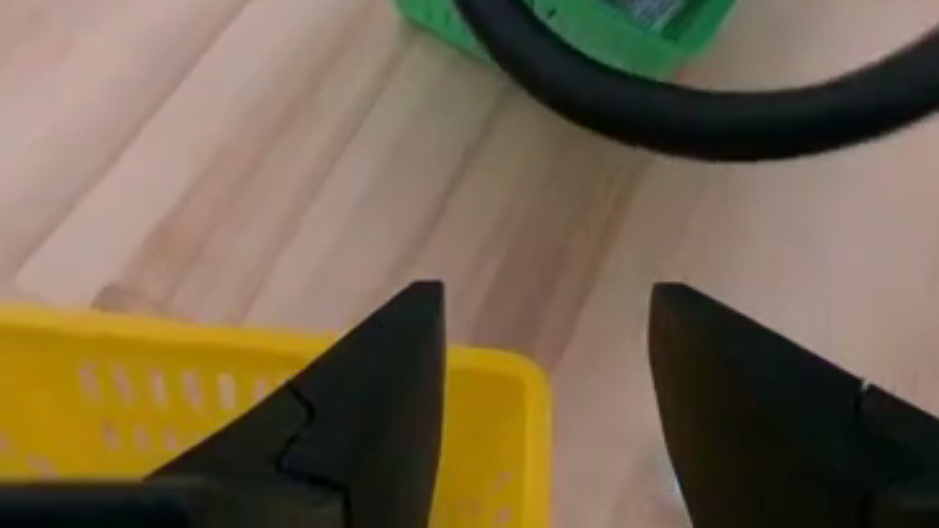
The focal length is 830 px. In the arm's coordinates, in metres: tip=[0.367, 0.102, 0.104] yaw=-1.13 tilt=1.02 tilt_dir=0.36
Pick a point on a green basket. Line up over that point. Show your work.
Green basket: pixel (642, 49)
Going straight down, the gripper lands at: (485, 491)
Offset right in the picture ≈ 0.041 m
Offset up in the picture ≈ 0.111 m
Picture right, in the arm's axes = (cos(yaw), sin(yaw)) = (cos(-1.13), sin(-1.13)) = (0.427, -0.904)
Picture up, in the arm's axes = (-sin(yaw), cos(yaw)) = (0.904, 0.427)
Move = offset right · picture right + offset up · picture up = 0.041 · (0.427, -0.904) + 0.111 · (0.904, 0.427) = (0.118, 0.010) m
New position = tip + move = (0.367, 0.102) + (0.118, 0.010) = (0.485, 0.112) m
Distance to move = √(0.118² + 0.010²) = 0.118 m
Lined up before moving (within 0.02 m)? 0.118 ≥ 0.02, so no
